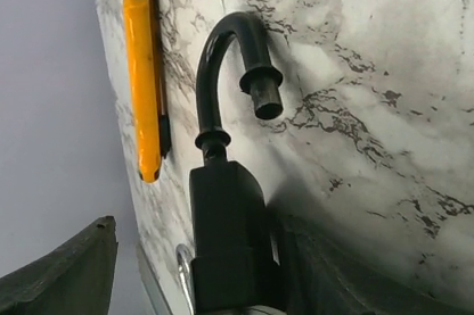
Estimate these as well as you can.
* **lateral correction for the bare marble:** 1.8 inches to the right.
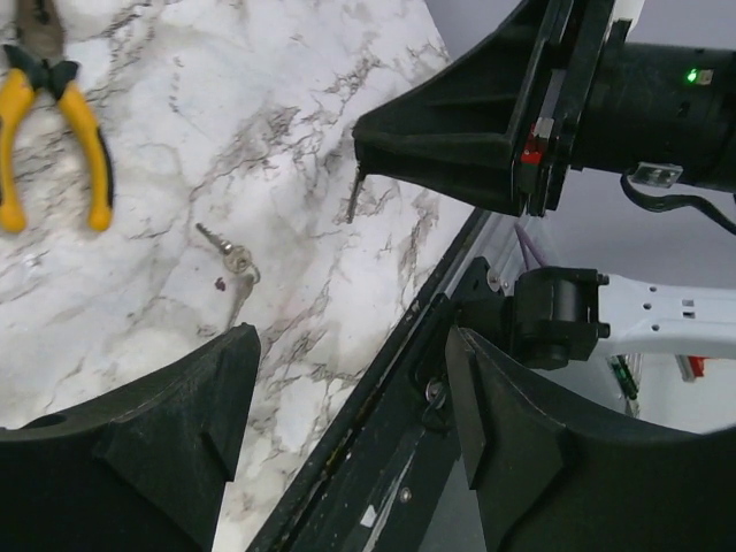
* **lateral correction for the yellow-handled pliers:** 6.7 inches to the left.
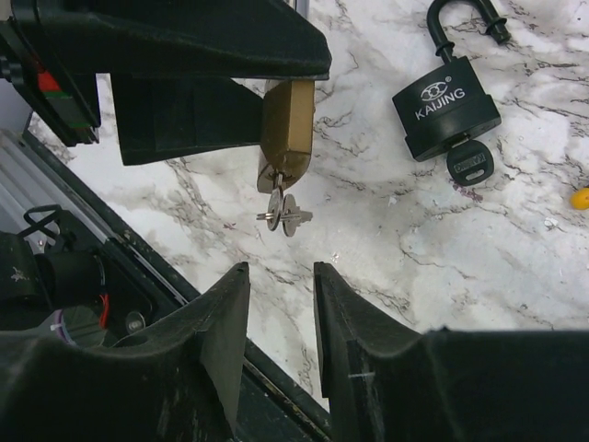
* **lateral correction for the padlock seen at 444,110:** 4.0 inches to the right.
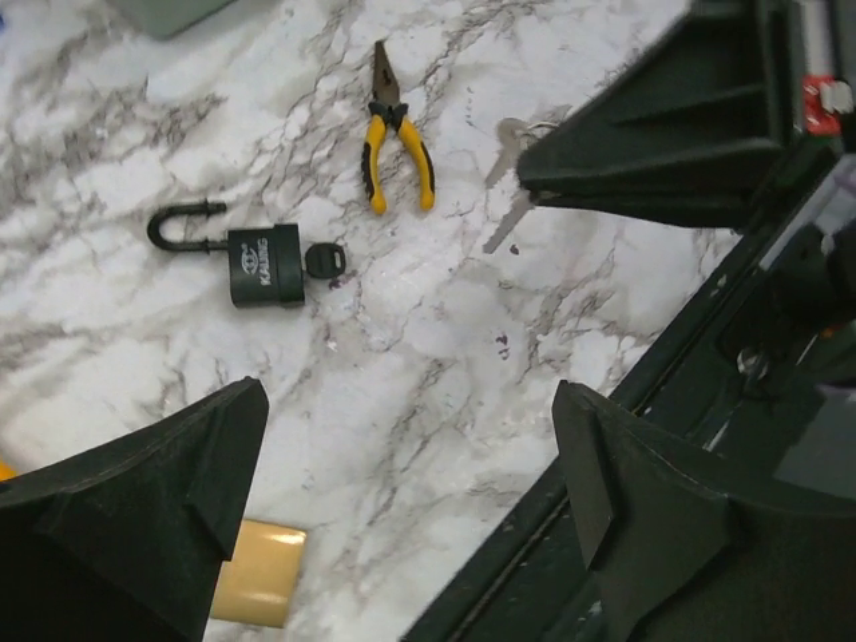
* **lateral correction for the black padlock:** 4.1 inches to the left.
